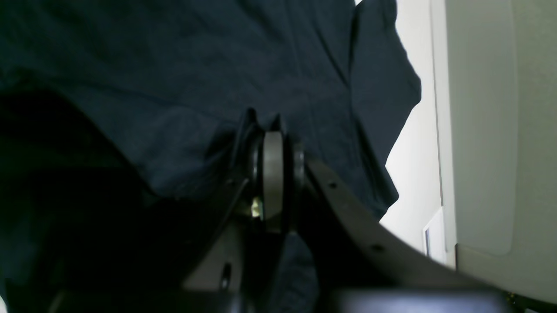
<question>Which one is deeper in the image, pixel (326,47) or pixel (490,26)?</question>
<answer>pixel (490,26)</answer>
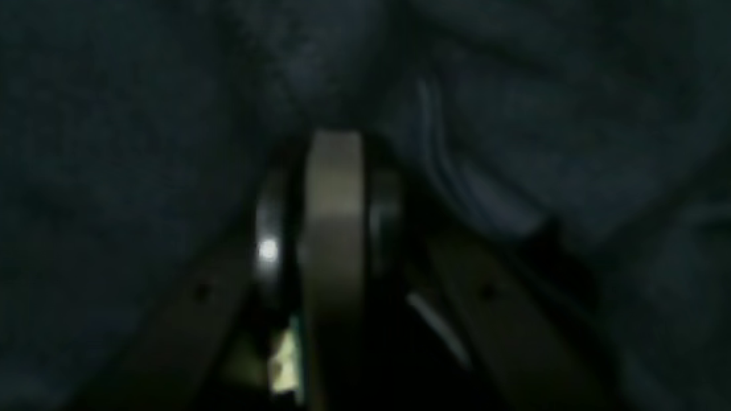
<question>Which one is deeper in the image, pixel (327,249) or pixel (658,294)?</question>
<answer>pixel (658,294)</answer>
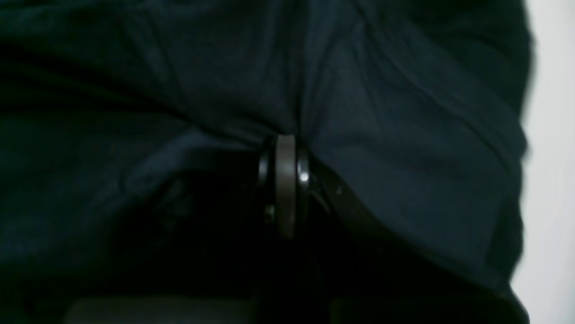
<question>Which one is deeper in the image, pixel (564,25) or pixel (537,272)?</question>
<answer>pixel (537,272)</answer>
